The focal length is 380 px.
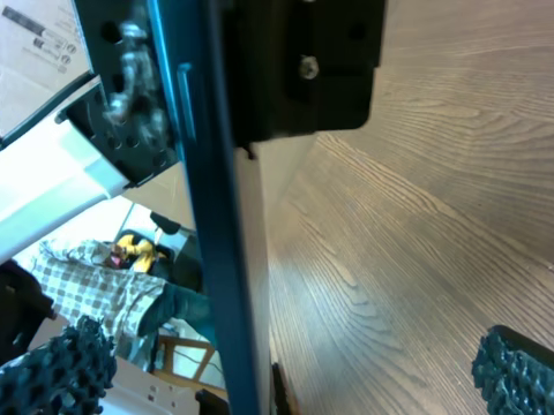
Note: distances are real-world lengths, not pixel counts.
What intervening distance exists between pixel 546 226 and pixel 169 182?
75.9cm

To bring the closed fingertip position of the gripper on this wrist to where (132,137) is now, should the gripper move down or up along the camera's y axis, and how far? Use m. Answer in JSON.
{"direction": "up", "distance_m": 0.073}

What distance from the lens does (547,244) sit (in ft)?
1.027

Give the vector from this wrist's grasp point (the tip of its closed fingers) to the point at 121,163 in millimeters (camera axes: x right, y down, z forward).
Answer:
(-95, -60, 127)

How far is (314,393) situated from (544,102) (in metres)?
0.454

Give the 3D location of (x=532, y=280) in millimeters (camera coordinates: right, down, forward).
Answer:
(224, 64, 311)

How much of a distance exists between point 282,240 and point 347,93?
2.325 feet

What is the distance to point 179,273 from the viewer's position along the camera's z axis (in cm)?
354.4

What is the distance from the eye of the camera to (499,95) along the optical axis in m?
0.441

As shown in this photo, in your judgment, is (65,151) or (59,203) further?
(59,203)

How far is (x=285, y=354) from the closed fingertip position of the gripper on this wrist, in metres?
0.562

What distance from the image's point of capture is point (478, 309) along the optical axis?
34.5 cm

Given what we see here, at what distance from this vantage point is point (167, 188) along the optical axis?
896 mm

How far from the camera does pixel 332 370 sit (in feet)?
1.630

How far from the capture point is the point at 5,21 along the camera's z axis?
725 millimetres

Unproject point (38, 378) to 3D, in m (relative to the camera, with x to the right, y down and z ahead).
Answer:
(-0.043, 0.031, 0.071)

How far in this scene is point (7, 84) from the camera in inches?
30.00

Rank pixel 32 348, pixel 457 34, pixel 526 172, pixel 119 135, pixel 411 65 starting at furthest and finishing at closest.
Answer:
pixel 411 65 > pixel 457 34 > pixel 526 172 > pixel 32 348 > pixel 119 135

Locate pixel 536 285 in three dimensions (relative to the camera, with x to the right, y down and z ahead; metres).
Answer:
(0.225, 0.068, 0.307)

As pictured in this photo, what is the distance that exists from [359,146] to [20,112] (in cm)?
68.1

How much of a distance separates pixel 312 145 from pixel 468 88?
18.23 inches

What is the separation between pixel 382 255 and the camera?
0.508 meters

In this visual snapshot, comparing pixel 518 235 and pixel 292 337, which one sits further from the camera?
pixel 292 337

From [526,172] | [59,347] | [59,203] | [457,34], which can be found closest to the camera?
[59,347]

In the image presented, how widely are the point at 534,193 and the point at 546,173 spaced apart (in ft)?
0.071

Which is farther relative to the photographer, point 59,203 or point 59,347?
point 59,203

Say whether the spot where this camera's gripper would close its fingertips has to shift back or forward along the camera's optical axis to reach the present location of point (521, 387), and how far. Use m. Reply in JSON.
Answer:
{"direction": "back", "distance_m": 0.017}
